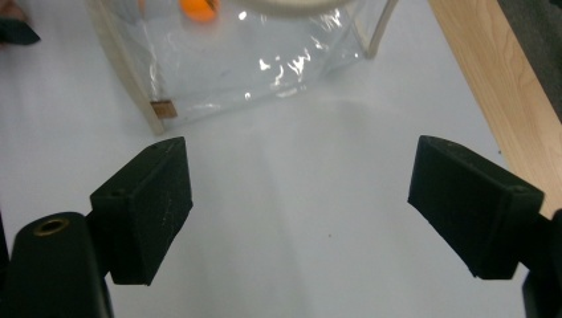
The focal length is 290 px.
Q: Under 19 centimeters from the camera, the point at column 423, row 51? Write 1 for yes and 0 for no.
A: 0
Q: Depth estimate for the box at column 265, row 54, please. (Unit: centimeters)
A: about 32 centimeters
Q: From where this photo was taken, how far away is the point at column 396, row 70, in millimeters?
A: about 316 millimeters
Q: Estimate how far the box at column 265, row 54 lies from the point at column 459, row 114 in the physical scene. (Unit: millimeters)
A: about 218 millimeters
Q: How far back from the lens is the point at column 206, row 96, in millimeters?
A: about 305 millimeters
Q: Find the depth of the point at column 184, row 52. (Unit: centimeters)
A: about 31 centimeters
